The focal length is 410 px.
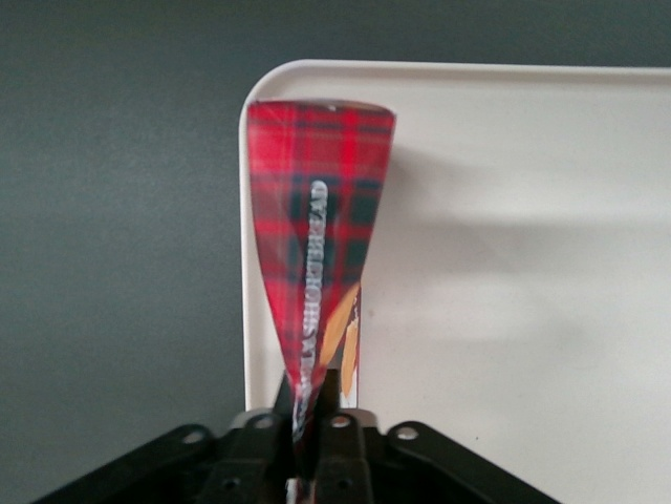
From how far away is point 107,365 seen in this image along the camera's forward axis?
23.0 cm

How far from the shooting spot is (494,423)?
236 mm

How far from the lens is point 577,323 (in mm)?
227

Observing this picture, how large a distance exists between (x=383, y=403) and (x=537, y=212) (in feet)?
0.445

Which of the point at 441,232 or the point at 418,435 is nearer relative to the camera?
the point at 418,435

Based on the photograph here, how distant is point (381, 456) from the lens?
0.353 feet

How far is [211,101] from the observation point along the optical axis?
207mm

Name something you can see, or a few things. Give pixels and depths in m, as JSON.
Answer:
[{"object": "cream-white tray", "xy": [524, 263], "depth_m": 0.221}, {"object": "red cookie box", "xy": [320, 210], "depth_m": 0.109}]

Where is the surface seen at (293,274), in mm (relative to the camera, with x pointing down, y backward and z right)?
(5, -111, -12)

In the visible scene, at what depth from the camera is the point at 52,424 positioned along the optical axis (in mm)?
236

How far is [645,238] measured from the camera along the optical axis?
22.0 cm

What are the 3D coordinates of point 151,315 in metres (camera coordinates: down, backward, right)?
(0.032, -0.225, -0.104)

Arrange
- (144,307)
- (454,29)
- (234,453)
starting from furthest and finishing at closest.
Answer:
(144,307) → (454,29) → (234,453)

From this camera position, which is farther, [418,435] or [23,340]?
[23,340]

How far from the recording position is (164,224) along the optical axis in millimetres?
217

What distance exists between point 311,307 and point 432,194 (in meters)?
0.127

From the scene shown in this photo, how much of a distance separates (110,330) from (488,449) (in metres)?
0.228

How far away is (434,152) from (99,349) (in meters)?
0.214
